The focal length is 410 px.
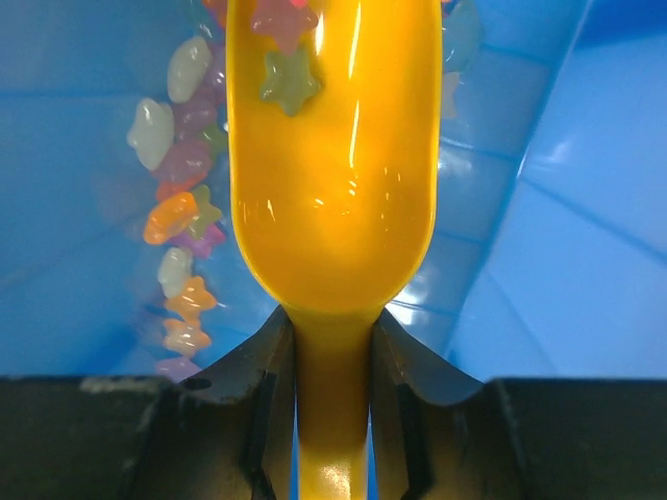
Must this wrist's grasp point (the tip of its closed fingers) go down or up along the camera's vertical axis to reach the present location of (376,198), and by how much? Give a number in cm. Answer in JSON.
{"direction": "up", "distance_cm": 3.6}

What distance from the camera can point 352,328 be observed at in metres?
0.11

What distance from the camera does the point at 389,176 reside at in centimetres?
11.9

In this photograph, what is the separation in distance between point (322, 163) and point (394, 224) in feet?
0.09

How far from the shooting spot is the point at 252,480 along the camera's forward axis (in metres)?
0.07

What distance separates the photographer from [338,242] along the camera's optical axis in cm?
12.1

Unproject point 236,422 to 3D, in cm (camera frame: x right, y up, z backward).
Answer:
(-1.4, -2.4, -5.8)

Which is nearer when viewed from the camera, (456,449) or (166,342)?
(456,449)

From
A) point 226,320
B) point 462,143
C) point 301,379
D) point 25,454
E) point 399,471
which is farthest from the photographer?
point 226,320

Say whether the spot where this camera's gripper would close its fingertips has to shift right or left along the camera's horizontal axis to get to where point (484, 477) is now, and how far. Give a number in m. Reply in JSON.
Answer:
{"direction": "right", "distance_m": 0.016}

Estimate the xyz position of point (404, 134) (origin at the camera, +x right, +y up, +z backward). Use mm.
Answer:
(19, 35, -118)

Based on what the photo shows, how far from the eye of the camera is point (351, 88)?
0.12m

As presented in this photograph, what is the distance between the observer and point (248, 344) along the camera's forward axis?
0.333ft

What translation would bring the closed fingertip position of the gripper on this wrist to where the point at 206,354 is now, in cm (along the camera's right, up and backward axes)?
(-7.6, -4.0, -9.2)

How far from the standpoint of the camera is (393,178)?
0.391 feet

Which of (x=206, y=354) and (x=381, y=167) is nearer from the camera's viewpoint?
(x=381, y=167)

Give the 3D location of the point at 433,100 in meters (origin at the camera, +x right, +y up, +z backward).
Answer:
(0.027, 0.044, -0.115)

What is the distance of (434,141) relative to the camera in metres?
0.12

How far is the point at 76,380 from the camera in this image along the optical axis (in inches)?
1.35

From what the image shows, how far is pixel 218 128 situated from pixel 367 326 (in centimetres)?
13.4

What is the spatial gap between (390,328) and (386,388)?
0.03m

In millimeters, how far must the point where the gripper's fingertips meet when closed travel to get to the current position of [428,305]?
109

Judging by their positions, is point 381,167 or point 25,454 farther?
point 381,167

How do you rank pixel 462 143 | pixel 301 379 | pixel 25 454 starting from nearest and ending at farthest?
pixel 25 454
pixel 301 379
pixel 462 143

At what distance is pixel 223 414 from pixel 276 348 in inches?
1.82

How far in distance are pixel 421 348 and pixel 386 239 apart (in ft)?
0.11

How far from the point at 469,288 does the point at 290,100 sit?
6.39 inches
